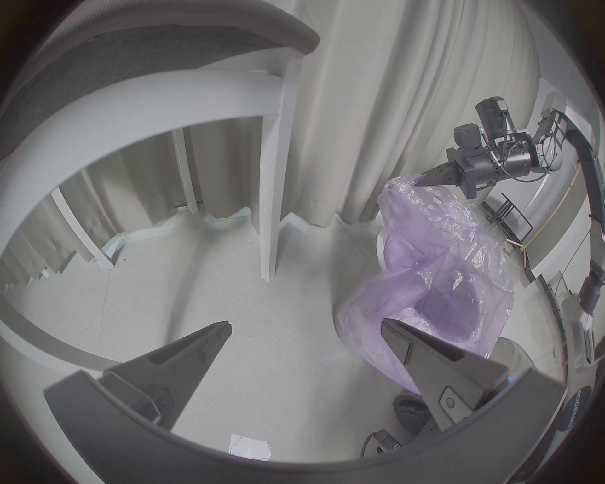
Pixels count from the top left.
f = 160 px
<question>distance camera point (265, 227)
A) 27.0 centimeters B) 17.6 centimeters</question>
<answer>A</answer>
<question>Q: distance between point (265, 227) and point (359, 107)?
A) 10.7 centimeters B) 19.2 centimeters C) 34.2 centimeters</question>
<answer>C</answer>
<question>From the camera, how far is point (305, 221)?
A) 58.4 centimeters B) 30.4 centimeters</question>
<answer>A</answer>
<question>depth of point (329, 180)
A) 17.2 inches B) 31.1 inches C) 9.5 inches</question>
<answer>A</answer>
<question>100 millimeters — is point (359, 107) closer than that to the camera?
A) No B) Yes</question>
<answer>A</answer>
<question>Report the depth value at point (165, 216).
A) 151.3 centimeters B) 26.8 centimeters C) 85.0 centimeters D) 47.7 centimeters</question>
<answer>D</answer>
